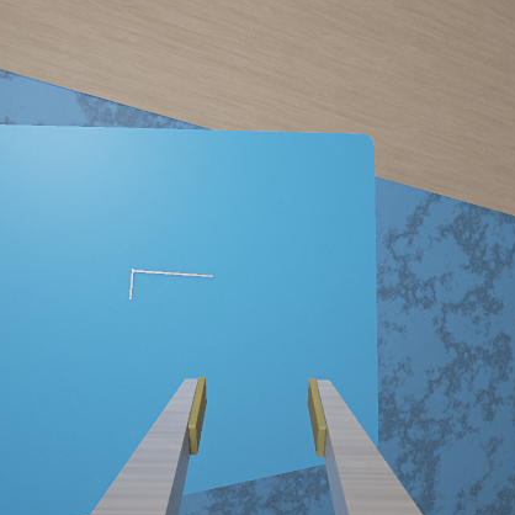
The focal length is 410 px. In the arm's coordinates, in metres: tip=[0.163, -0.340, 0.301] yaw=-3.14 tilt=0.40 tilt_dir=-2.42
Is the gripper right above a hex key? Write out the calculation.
Hex key: at (160, 272)
Where the gripper would land: (168, 284)
Gap right in the picture ≈ -0.007 m
Gap up in the picture ≈ 0.011 m
Picture right, in the arm's axes = (cos(yaw), sin(yaw)) = (cos(-3.14), sin(-3.14)) = (-1.000, -0.002)
Picture up, in the arm's axes = (-sin(yaw), cos(yaw)) = (0.002, -1.000)
Move = gap right · picture right + gap up · picture up = -0.007 · (-1.000, -0.002) + 0.011 · (0.002, -1.000) = (0.007, -0.011) m
Target = tip + move = (0.163, -0.340) + (0.007, -0.011) = (0.170, -0.351) m
Distance to move = √(0.007² + (-0.011)²) = 0.013 m
Lined up (within 0.02 m)? 0.013 < 0.02, so yes
